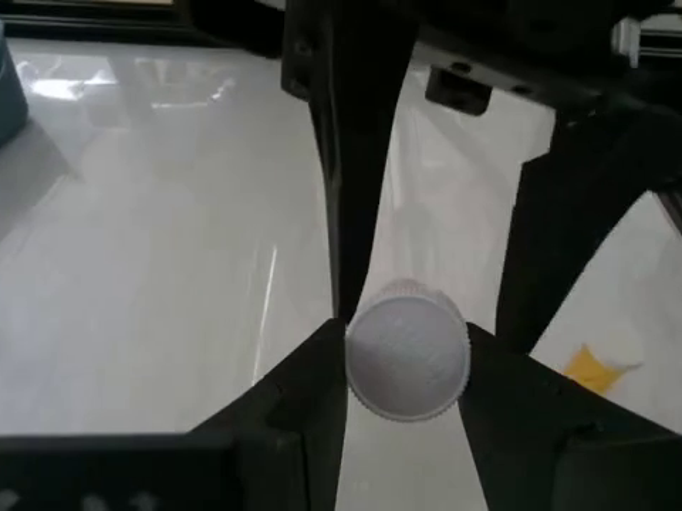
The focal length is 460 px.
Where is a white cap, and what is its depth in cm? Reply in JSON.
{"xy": [405, 341], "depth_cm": 9.0}
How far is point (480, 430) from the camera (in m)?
0.085
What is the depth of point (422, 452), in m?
0.244
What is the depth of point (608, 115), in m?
0.125
